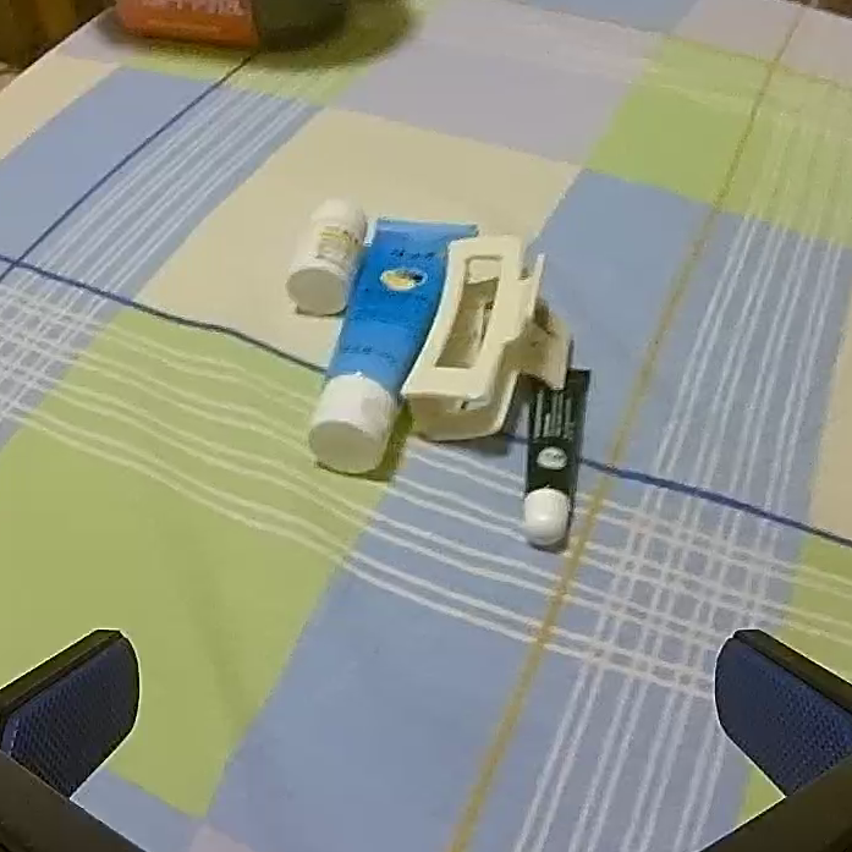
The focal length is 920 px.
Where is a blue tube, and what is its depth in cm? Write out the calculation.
Location: (405, 264)
Edge pixels: (343, 322), (418, 354)
Size in the image = √((418 − 343)² + (354 − 322)²) = 82 px
Real size ≈ 3.1 cm
Distance from the camera = focal length × real size ÷ size in the image = 920 × 3.1 ÷ 82 = 34.8 cm
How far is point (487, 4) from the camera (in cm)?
56.4
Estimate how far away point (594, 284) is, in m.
0.39
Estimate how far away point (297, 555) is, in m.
0.30
